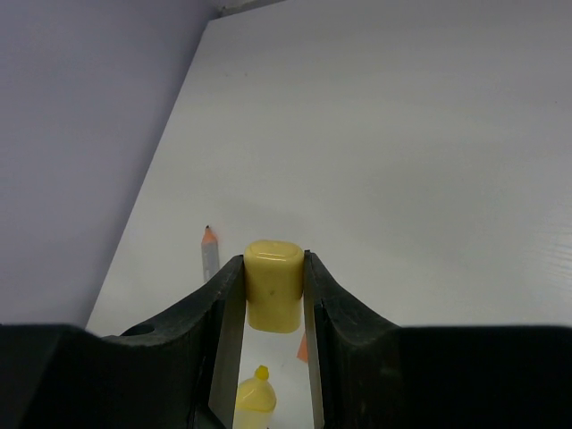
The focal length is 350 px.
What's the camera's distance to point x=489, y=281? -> Approx. 28.8 centimeters
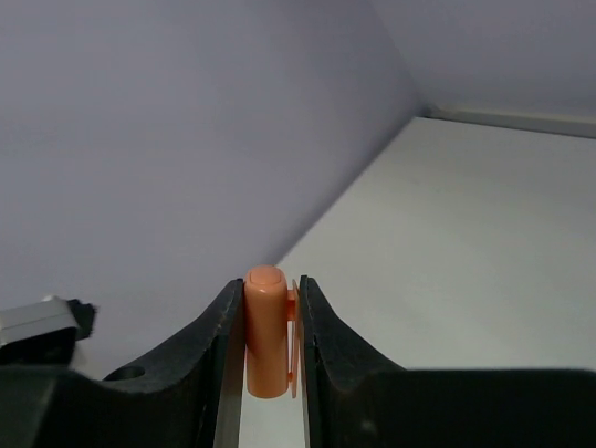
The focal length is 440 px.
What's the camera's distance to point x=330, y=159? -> Approx. 78.0 centimeters
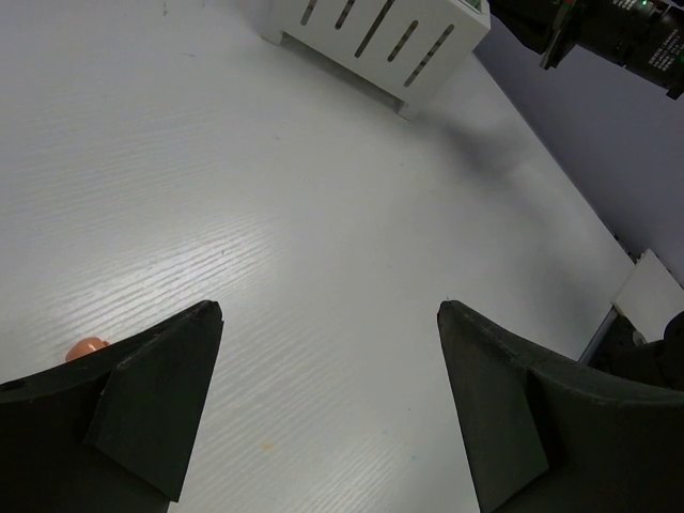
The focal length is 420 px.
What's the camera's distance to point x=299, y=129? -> Approx. 39.0 centimeters
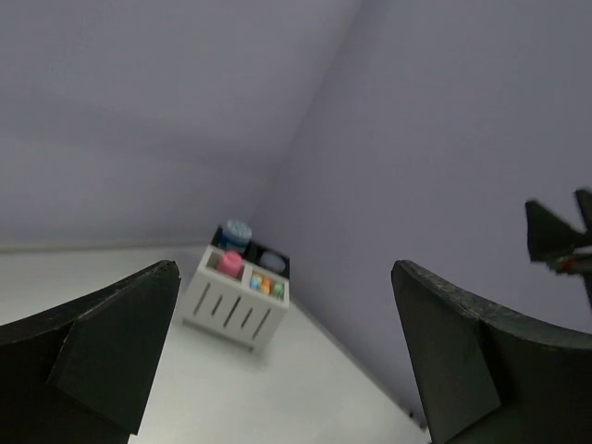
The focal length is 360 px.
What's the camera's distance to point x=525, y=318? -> Approx. 8.5 centimeters
